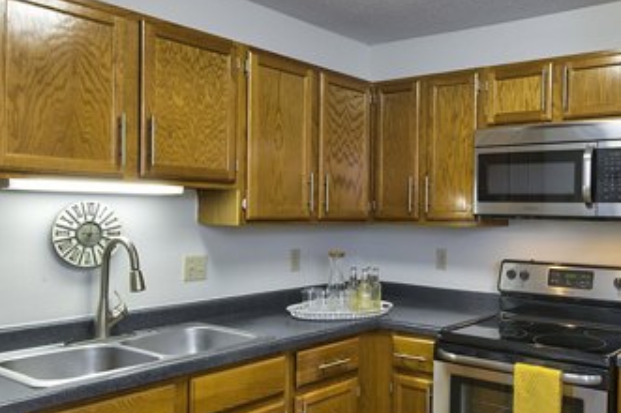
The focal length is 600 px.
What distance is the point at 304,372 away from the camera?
8.19ft

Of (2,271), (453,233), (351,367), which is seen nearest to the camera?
(2,271)

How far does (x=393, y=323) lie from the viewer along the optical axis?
2.73m

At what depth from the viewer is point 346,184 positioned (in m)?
3.09

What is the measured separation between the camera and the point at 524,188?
2.57 m

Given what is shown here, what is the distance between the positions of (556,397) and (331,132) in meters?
1.63

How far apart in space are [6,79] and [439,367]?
6.08ft

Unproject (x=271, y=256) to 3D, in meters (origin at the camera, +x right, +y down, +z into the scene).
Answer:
(-0.20, 0.27, 3.23)

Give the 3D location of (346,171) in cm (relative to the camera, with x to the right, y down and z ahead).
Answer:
(19, -17, 309)

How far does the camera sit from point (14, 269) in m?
2.32

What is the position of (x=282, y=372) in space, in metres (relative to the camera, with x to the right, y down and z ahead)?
(-0.11, 0.67, 2.42)

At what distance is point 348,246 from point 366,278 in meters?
0.61

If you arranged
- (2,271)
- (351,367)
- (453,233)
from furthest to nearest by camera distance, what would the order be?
(453,233) → (351,367) → (2,271)

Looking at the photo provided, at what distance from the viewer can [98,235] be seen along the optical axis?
8.31 ft

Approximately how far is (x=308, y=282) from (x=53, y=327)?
139cm

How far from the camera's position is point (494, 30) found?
122 inches

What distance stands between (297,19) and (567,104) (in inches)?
59.7

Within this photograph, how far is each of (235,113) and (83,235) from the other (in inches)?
29.9

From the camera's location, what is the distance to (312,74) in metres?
2.93

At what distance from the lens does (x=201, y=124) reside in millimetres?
2494

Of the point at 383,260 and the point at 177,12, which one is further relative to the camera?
the point at 383,260

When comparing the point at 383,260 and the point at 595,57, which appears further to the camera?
the point at 383,260
